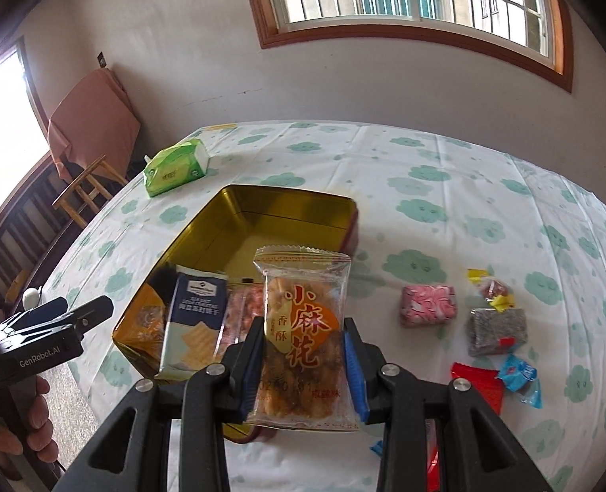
Q: Measure how much further back the spot at column 114, row 185 is relative to the spot at column 125, row 259.
A: ~1251 mm
Q: Depth order question: does the spot at column 312, row 407 come after the spot at column 325, row 99 going away from the camera?
A: no
Q: Is the camera more than 340 mm away from the spot at column 175, row 287?
A: no
Q: Find the depth of the spot at column 273, row 57.
A: ~982 mm
Q: The spot at column 305, row 410 is how far from the camera?
A: ~88 mm
